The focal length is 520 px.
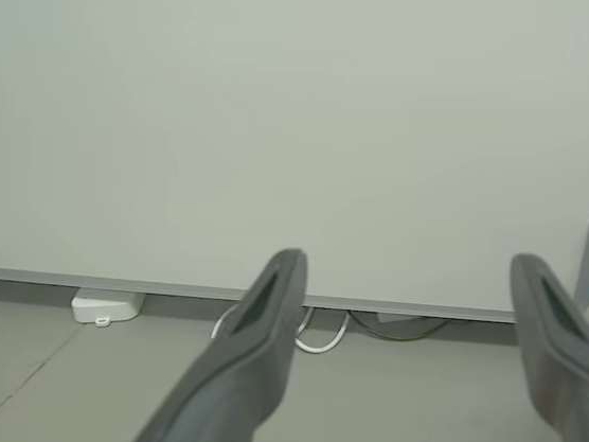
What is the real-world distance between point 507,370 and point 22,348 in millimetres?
697

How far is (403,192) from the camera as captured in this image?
2.084 feet

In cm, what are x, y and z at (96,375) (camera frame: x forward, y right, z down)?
(76.4, -26.2, 21.0)

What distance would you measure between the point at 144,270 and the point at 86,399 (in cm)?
18.4

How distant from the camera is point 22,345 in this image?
83.8 cm

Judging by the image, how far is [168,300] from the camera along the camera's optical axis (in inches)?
35.67

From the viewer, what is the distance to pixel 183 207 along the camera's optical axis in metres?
0.736

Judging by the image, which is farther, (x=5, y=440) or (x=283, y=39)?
(x=5, y=440)

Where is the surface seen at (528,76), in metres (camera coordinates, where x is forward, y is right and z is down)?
(0.528, 0.248, -0.157)

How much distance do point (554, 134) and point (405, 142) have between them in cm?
17.2

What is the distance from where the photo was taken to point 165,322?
85.4cm

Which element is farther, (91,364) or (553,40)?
(91,364)

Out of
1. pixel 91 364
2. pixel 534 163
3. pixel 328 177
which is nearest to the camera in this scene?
pixel 534 163

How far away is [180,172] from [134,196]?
82 mm

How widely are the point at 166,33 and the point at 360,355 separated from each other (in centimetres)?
47.8

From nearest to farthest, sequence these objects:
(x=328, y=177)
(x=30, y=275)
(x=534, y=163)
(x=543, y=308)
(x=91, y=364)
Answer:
1. (x=543, y=308)
2. (x=534, y=163)
3. (x=328, y=177)
4. (x=91, y=364)
5. (x=30, y=275)

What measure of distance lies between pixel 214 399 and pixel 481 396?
0.664 metres

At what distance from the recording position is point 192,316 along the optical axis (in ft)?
2.827

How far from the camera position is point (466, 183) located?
23.84 inches

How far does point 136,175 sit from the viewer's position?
73.0 cm

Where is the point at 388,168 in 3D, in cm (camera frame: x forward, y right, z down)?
(62.5, 11.2, -6.4)

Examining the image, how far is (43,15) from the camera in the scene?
65.7 centimetres

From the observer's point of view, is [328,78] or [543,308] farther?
[328,78]
